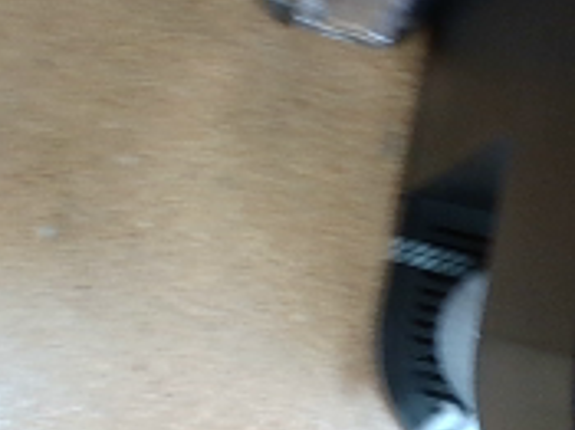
So how far away from us is point (504, 126) in this picture?
A. 25.4cm
B. 16.6cm
A. 25.4cm

Is point (202, 356) nearer than 100cm to the camera or not?
A. No
B. Yes
B. Yes

Has point (533, 306) got more than 9cm of space between it and the camera?
A. No
B. Yes
B. Yes

Point (326, 90) is how far from the camera?
A. 76.9cm
B. 44.3cm
C. 25.6cm
B. 44.3cm

Hey, which is nearer the camera, point (93, 103) or point (458, 109)?
A. point (458, 109)
B. point (93, 103)
A. point (458, 109)

